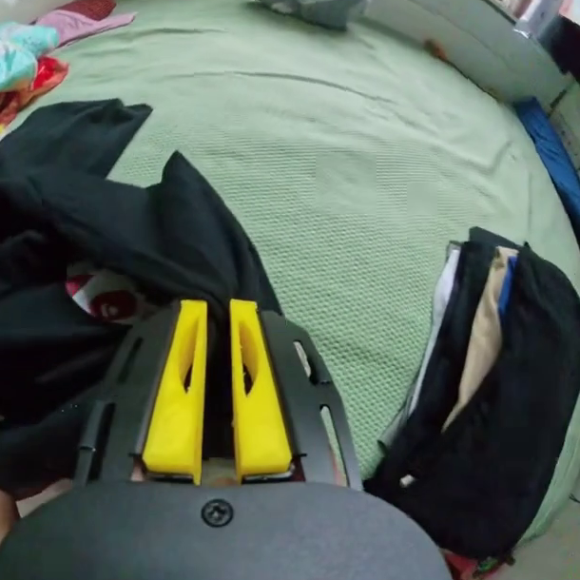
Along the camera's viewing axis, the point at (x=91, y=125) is 292mm out.
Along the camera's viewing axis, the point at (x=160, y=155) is 318mm out.
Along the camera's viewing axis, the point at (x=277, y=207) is 336mm out.
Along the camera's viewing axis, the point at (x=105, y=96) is 347mm out.
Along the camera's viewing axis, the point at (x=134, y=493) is 38mm out.
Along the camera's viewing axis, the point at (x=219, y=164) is 338mm out.
